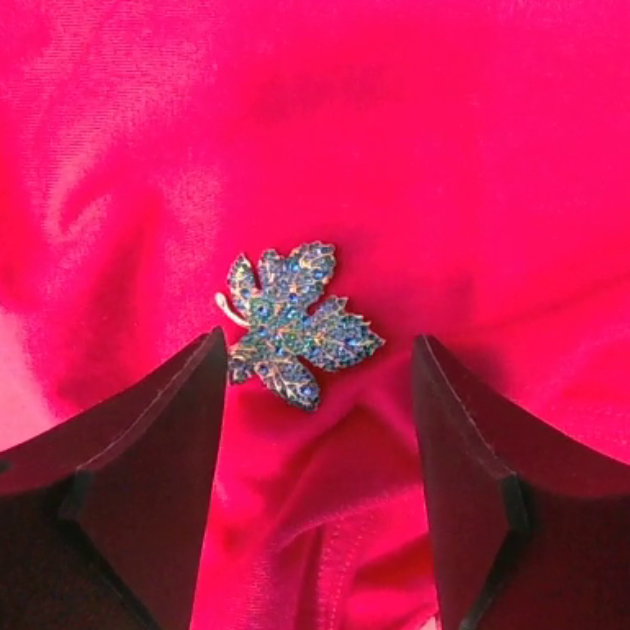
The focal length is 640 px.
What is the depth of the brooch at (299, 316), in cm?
16.0
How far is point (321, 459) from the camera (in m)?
0.161
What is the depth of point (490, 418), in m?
0.094
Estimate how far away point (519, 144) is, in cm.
13.8
